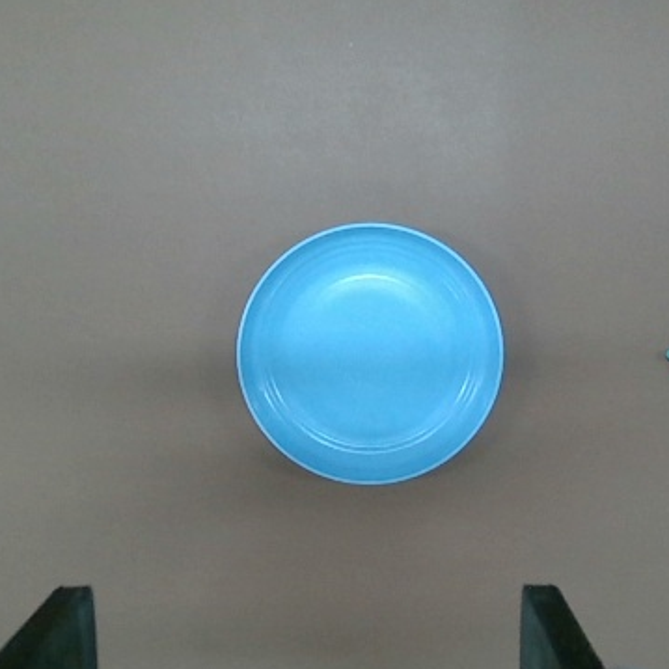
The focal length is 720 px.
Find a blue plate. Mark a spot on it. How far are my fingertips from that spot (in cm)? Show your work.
Where the fingertips would meet: at (310, 601), depth: about 16.4 cm
Blue plate: at (369, 334), depth: about 55.3 cm
Forward = object depth - fingertip depth = 55.3 - 16.4 = 38.9 cm
Right of the fingertips: about 2.1 cm
Down from the fingertips: about -5.8 cm
Straight-line distance = sqrt(forward^2 + right^2 + down^2) = sqrt(38.9^2 + 2.1^2 + (-5.8)^2) = 39.4 cm
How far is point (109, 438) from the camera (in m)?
0.571
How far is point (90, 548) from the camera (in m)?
0.585
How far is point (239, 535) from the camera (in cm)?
58.3
